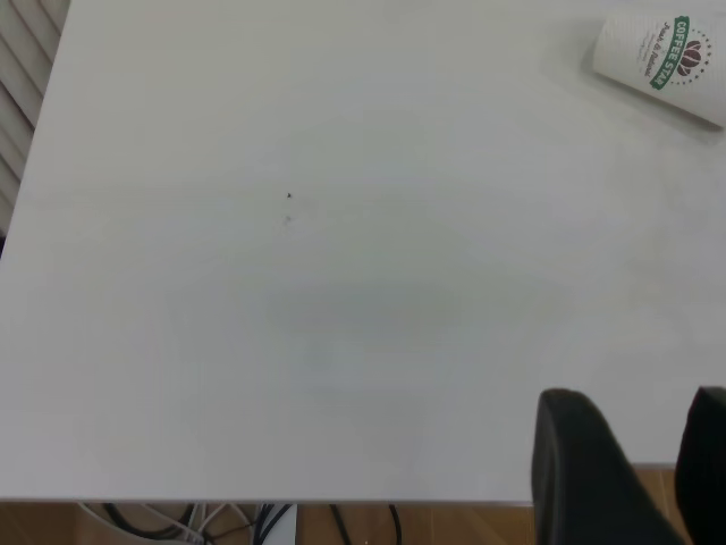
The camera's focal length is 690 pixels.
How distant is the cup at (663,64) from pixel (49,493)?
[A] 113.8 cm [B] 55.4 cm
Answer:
[B] 55.4 cm
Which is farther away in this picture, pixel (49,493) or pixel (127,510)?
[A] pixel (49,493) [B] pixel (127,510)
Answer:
[B] pixel (127,510)
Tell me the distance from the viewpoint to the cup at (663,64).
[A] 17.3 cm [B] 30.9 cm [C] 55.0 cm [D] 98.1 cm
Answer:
[C] 55.0 cm
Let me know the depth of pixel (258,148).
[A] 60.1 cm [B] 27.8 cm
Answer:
[A] 60.1 cm
